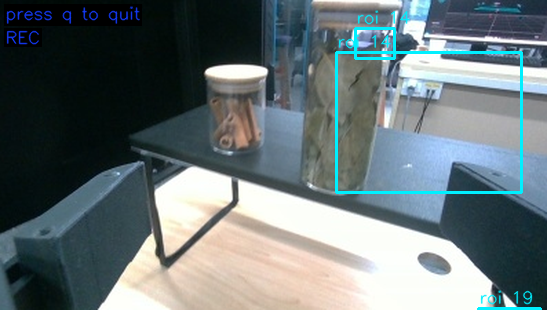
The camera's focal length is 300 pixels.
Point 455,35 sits 1.57 metres from the camera.
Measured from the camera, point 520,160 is 0.33 metres away.
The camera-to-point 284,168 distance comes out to 0.30 metres.
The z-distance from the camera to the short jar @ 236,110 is 0.31 metres.
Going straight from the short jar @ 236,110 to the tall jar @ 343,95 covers 0.12 metres.
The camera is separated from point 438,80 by 1.34 metres.
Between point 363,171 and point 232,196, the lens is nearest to point 363,171.
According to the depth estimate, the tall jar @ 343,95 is 0.23 metres from the camera.
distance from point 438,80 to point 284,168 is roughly 1.31 metres
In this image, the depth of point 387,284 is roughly 0.42 metres.
